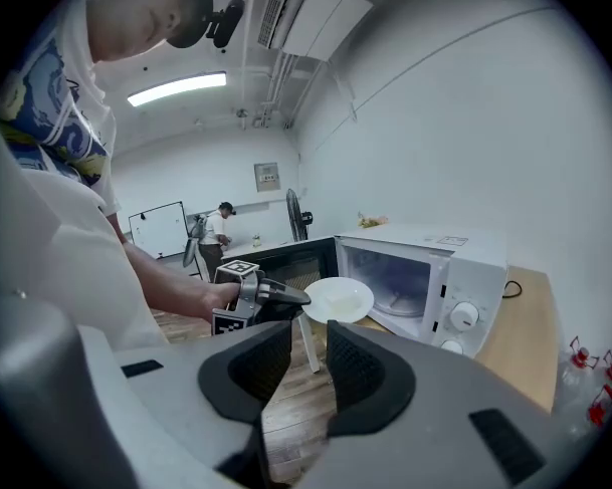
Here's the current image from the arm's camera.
Between the plate at 339,299 and the spot at 431,131, the distance is 1.21 metres.
From where the picture was taken, the spot at 284,196 is about 2.68 metres away.
The distance from the camera to the plate at 339,299 is 0.30 metres.
The depth of the spot at 278,124 is 2.41 metres.
The distance from the camera to the spot at 431,131 comes out to 0.68 metres.
In camera coordinates, the spot at 271,319 has a depth of 0.25 metres.
